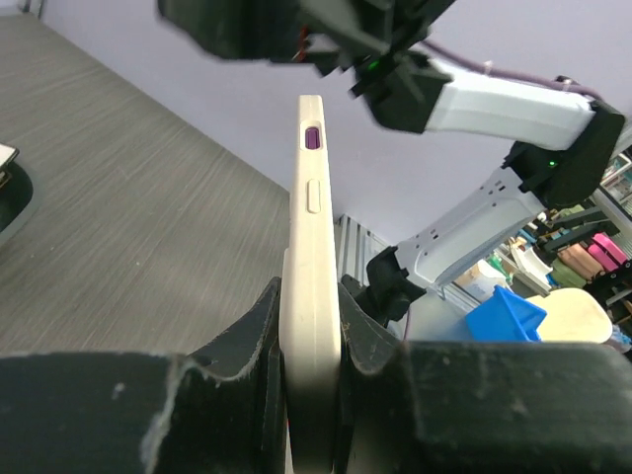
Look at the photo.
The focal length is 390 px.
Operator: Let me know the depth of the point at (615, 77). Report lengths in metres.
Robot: 0.673 metres
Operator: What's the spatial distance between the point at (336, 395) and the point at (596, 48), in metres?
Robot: 0.820 metres
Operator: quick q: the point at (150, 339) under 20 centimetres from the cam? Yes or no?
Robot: no
